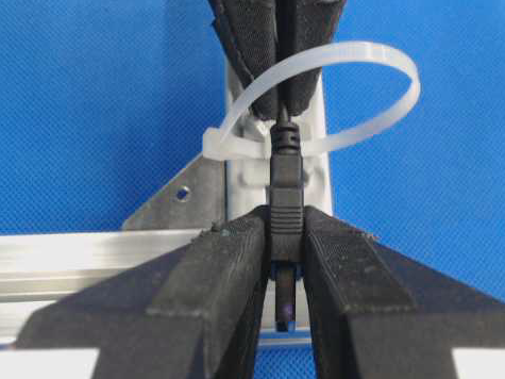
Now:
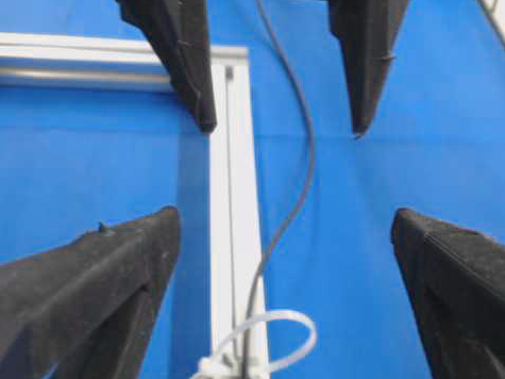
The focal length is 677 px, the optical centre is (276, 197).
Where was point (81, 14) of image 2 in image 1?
out of view
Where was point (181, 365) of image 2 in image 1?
[181, 133]
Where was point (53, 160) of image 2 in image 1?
out of view
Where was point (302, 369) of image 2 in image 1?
[382, 136]
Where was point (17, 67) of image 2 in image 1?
out of view
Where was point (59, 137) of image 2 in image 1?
out of view
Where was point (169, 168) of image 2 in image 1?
out of view
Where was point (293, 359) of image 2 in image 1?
[374, 130]
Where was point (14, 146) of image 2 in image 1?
out of view
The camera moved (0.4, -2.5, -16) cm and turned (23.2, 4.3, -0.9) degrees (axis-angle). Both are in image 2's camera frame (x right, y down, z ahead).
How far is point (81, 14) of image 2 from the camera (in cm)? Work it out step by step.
Match in image 1: out of view, so can't triangulate
Depth by eye ≈ 61.5 cm
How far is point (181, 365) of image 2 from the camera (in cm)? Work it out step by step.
Match in image 1: (181, 133)
Lens distortion: small
Corrected for the turn = (181, 133) rotated by (-23.2, -4.3, 0.9) degrees = (121, 414)
Disparity in x = 121 - 181 = -60 px
Pixels from centre = 121 - 276 = -155 px
Depth = (focal length * move right - pixels from centre * move ahead) / disparity = (677 * 0.4 - (-155) * (-16)) / (-60) = (270.8 - 2480) / (-60) = -2209.2 / (-60) = 36.8 cm
